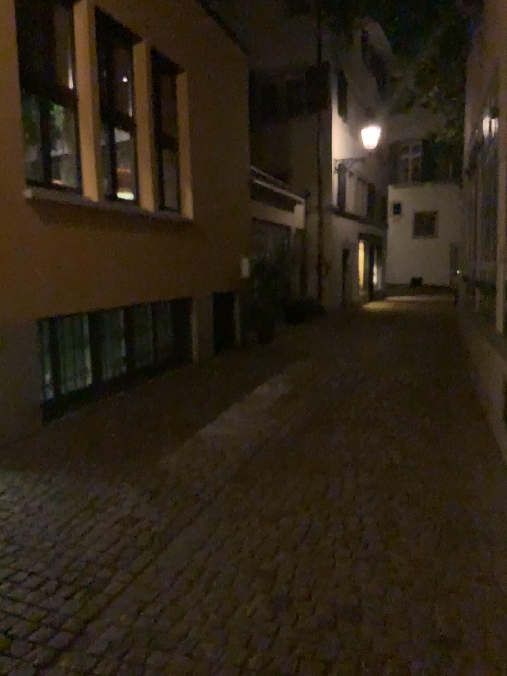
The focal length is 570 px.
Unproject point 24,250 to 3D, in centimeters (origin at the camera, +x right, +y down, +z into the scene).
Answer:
(-197, -69, 490)

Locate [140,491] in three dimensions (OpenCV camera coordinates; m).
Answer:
(-0.74, 1.06, 3.76)

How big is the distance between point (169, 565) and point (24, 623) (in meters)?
0.71

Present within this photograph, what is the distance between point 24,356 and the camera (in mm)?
4891

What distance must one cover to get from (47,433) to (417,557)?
3.30 meters

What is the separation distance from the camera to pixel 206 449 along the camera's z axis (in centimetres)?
459

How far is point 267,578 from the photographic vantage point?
2717 millimetres

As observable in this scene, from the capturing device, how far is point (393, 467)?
404 centimetres

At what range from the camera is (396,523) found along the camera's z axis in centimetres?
320

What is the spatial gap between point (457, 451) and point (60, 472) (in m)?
2.93

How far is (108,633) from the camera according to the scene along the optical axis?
7.81 ft

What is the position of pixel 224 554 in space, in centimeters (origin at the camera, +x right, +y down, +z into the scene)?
(-14, 116, 295)

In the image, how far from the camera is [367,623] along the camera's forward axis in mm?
2355

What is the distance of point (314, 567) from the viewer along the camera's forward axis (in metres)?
2.79

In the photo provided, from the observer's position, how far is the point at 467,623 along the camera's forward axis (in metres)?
2.32

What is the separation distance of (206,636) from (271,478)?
5.50ft
